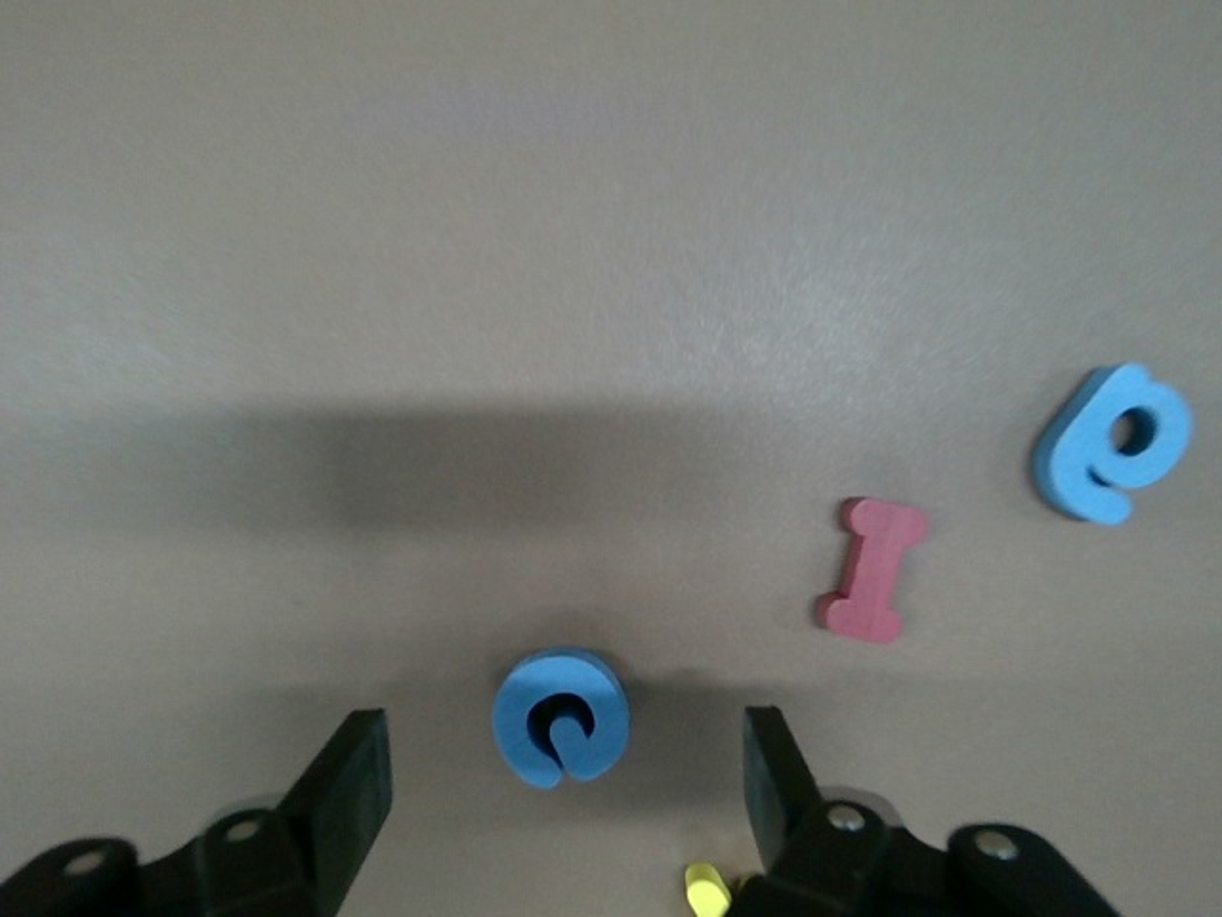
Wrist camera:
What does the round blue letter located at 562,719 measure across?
It's about 32 mm across.
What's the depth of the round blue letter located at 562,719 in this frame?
Close to 172 mm.
